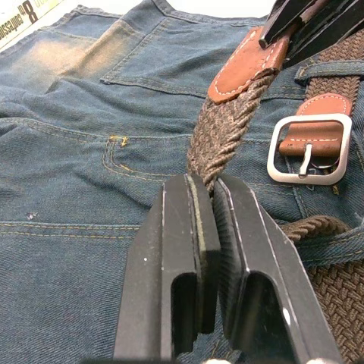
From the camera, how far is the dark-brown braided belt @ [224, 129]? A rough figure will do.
96 mm
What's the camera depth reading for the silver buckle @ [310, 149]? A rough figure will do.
178 mm
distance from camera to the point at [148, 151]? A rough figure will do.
220 mm
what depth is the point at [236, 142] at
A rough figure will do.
89 mm
